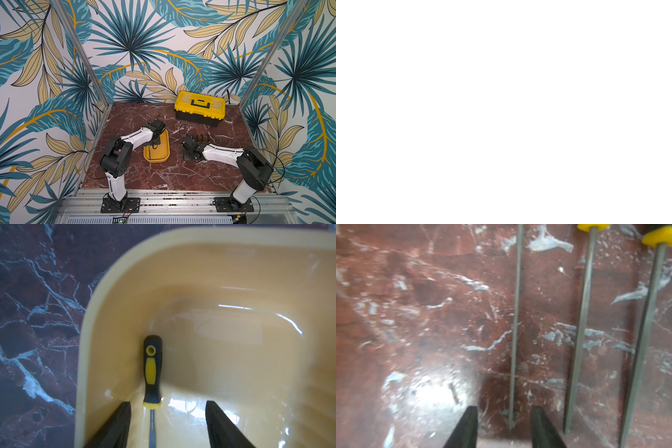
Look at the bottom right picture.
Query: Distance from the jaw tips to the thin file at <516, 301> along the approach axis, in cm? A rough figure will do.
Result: 3
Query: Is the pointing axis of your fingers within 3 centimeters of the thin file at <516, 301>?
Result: No
